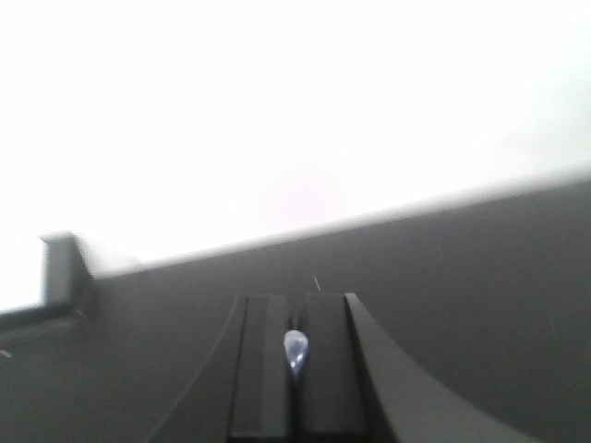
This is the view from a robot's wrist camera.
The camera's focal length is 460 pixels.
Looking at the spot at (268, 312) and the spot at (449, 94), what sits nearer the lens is the spot at (268, 312).
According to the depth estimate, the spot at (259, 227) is 63 cm from the camera.
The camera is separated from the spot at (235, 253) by 63 cm.
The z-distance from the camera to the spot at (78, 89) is 52 cm.
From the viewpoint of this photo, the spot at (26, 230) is 57 cm away.
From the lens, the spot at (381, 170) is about 63 cm away.
